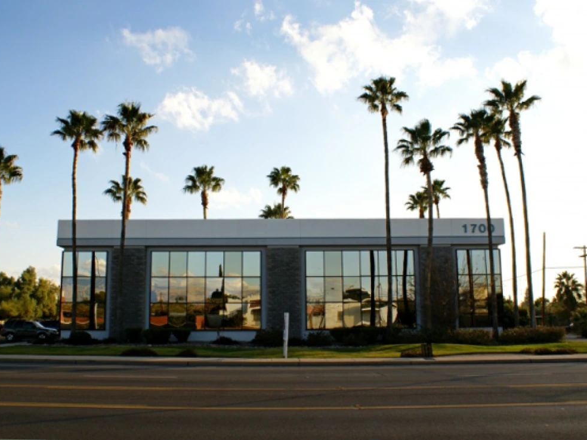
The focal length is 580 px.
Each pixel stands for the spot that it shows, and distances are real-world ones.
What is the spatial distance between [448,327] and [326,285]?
7.70m

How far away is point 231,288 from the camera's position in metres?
35.5

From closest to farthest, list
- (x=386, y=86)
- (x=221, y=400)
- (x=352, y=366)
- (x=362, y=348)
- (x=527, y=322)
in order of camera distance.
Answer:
(x=221, y=400) < (x=352, y=366) < (x=362, y=348) < (x=386, y=86) < (x=527, y=322)

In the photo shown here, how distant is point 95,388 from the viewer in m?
13.6

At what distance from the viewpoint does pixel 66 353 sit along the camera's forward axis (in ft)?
84.1

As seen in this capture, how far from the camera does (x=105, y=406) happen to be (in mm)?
10784

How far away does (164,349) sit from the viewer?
27911 millimetres

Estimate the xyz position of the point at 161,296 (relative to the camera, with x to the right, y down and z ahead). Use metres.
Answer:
(-8.13, 4.70, 35.49)

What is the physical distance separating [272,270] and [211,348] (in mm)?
7497

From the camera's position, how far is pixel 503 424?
908 centimetres

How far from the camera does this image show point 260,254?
35.8 m

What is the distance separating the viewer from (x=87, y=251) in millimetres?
36100

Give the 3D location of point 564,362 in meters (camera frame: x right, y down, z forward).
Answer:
(10.11, 5.34, 21.71)

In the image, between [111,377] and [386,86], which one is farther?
[386,86]

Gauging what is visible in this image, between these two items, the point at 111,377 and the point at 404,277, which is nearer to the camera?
the point at 111,377

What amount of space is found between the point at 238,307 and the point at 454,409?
25694 mm

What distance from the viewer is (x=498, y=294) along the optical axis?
36.5m

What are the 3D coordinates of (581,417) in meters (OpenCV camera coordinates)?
(4.79, 3.30, 9.68)

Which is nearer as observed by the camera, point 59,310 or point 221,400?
point 221,400

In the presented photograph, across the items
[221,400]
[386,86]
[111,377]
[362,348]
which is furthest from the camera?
[386,86]

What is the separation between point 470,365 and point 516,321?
15831 millimetres

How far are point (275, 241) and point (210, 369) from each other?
1595cm

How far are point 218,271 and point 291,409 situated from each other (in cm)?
2545
